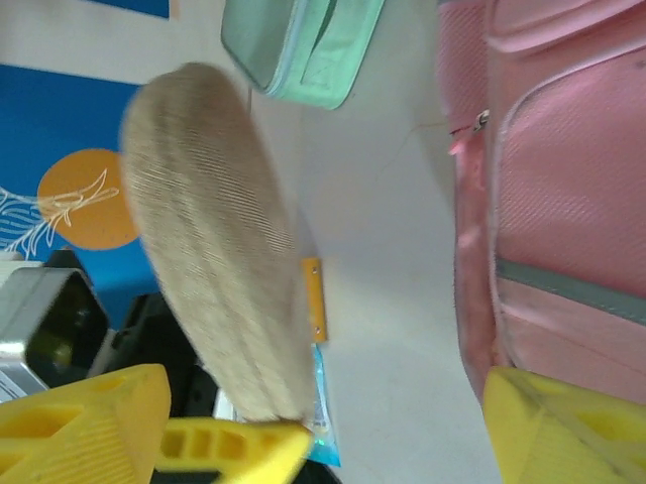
In the pointing direction, the distance still to close between the jaws and the mint-green case seen at (x=299, y=49) is 34 centimeters.
Distance from the claw tips to the backpack seen at (x=541, y=78) is estimated at 16 centimeters.
Depth aside, aligning with the mint-green case seen at (x=299, y=49) needs a move of 3 centimeters to the left and 7 centimeters up.
